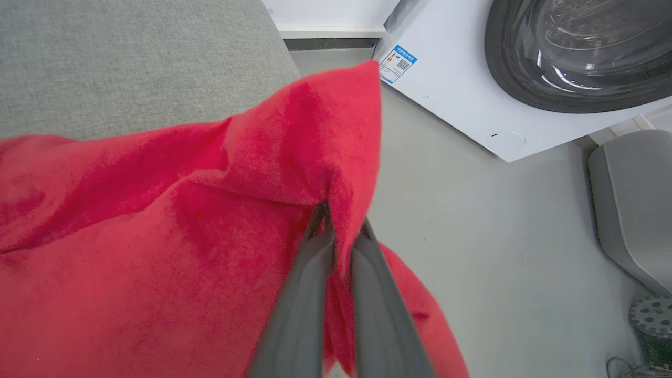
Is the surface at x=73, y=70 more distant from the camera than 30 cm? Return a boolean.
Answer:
False
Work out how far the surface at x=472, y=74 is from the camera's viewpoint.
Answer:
54.5 cm.
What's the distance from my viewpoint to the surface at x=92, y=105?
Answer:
12.7 cm.
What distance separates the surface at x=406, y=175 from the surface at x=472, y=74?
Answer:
25.9 cm.
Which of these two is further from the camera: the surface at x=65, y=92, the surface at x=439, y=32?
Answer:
The surface at x=439, y=32.
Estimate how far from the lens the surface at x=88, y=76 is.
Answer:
13.1 cm.
